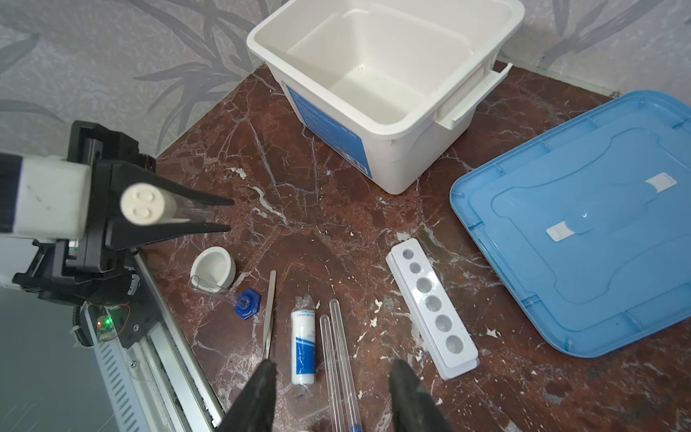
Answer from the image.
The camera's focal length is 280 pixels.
camera to the spot at pixel column 356, row 300 distance pls
Use millimetres. 396 millimeters
What's the distance to the spot at pixel column 161, row 120 from the camera position? Use millimetres. 664 millimeters
Checking: how far is the spot at pixel column 90, row 151 from the spot at pixel column 166, row 233? Use millimetres. 71 millimeters
What's the straight distance from the spot at pixel column 173, row 166 over to the spot at pixel column 474, row 93? Use millimetres. 598 millimeters
